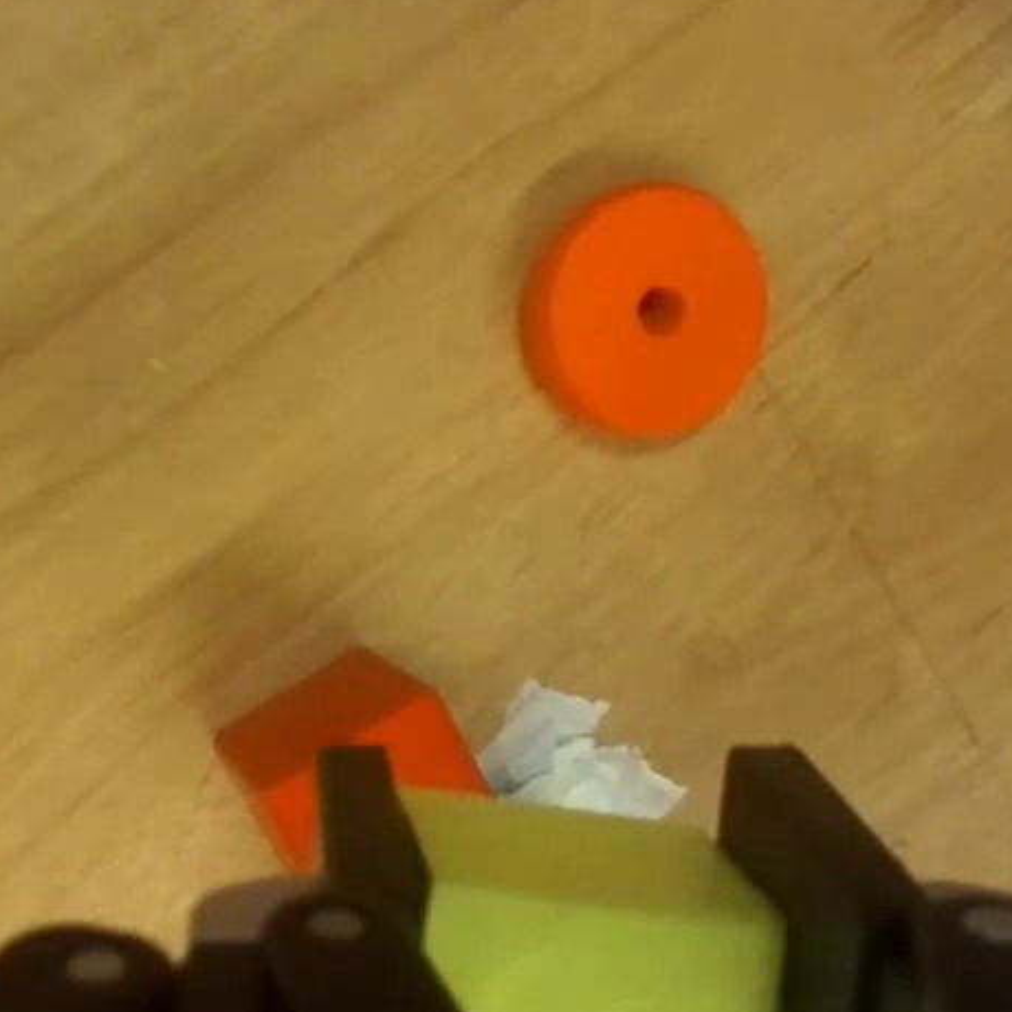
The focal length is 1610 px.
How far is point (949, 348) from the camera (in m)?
0.263
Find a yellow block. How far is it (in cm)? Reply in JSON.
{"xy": [606, 936], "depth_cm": 14.9}
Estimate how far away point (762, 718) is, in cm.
26.8
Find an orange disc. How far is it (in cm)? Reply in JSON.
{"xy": [645, 298], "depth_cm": 24.4}
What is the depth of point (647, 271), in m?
0.237
